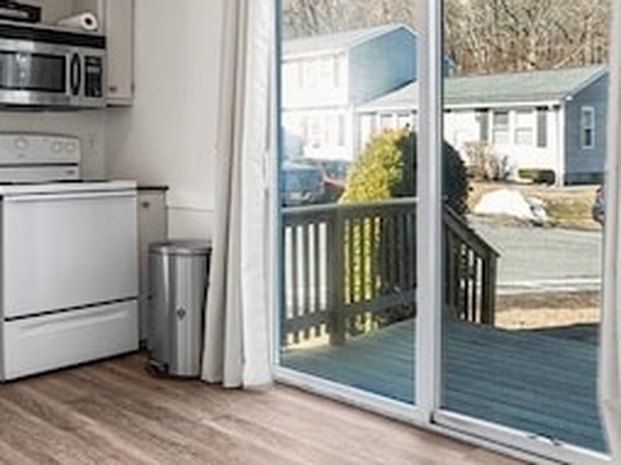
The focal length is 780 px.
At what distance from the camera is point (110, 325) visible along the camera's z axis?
4.17 meters

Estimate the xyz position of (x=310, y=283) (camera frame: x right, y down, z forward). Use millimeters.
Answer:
(-12, 246, 3897)

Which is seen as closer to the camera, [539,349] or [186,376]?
[539,349]

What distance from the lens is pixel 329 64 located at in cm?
368

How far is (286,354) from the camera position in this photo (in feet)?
13.1

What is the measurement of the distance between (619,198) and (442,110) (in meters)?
0.92

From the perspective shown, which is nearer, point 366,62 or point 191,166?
point 366,62

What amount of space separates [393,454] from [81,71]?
2.61 m

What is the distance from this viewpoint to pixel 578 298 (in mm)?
3001

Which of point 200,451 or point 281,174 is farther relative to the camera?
point 281,174

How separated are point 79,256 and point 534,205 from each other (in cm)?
226

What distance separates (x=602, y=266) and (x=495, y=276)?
1.74 ft

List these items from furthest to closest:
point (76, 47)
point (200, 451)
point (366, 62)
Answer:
point (76, 47) → point (366, 62) → point (200, 451)

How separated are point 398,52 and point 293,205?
0.94m

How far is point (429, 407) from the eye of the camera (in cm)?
335

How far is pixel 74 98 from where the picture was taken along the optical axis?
418 centimetres

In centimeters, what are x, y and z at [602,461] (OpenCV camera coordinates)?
(99, 78, 286)

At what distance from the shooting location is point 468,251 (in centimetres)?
323

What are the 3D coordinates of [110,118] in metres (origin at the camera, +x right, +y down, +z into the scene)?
(-1.26, -0.72, 4.75)

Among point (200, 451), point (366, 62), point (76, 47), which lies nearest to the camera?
point (200, 451)

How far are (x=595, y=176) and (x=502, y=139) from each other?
0.38 meters

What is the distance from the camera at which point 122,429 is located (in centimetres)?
319

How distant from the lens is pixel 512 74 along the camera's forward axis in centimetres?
305
